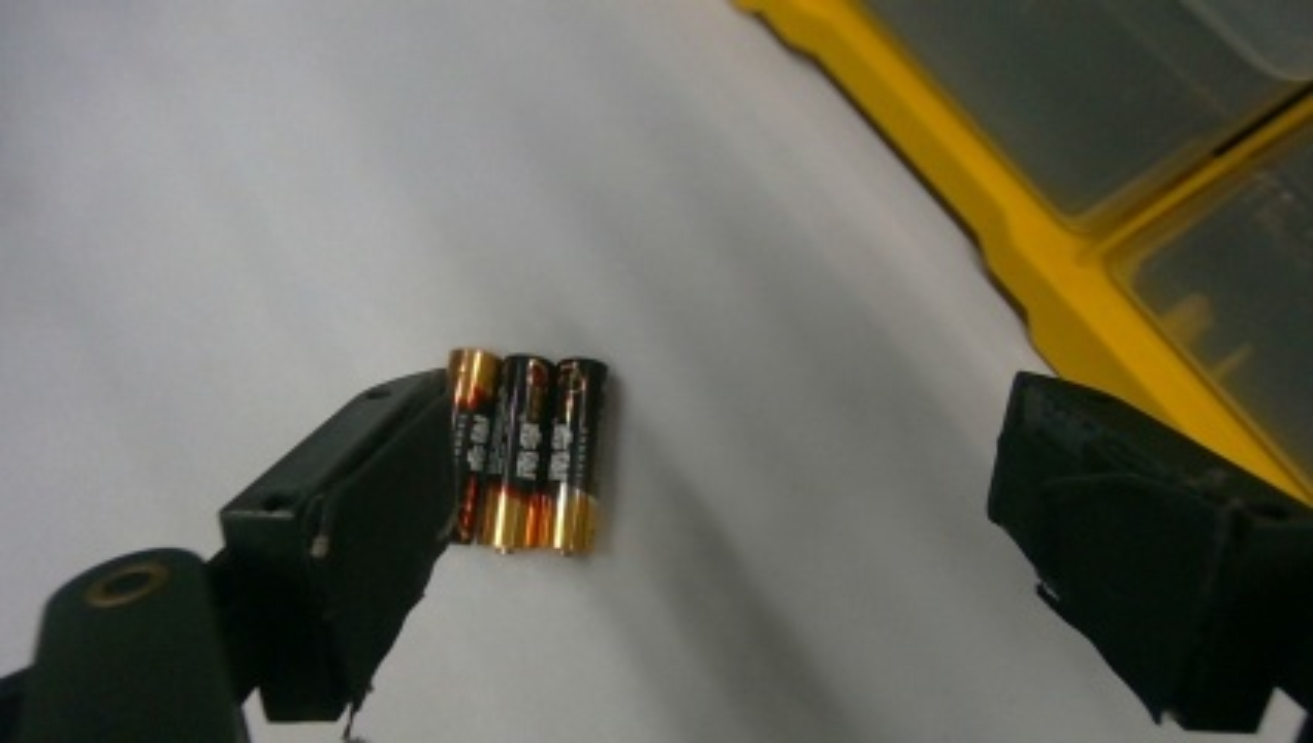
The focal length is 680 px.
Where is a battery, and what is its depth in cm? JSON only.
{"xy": [518, 456], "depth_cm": 16.7}
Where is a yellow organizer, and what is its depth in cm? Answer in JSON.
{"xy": [1100, 119], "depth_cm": 15.2}
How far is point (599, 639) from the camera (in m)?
0.17
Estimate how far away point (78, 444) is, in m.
0.17
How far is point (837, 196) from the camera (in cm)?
20.8
